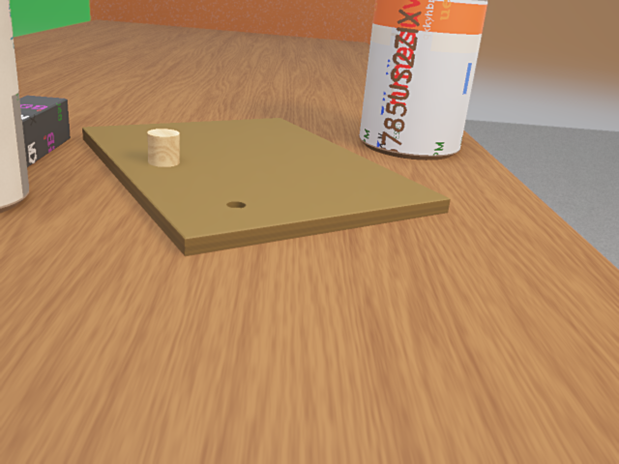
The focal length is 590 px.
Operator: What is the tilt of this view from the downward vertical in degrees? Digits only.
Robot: 67
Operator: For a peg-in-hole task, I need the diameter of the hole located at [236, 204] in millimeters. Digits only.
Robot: 9
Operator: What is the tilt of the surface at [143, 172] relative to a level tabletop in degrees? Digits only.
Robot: 0
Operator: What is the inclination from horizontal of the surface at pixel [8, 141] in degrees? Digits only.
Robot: 90
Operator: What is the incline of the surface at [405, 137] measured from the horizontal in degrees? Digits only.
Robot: 90
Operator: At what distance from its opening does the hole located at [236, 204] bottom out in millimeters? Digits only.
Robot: 3
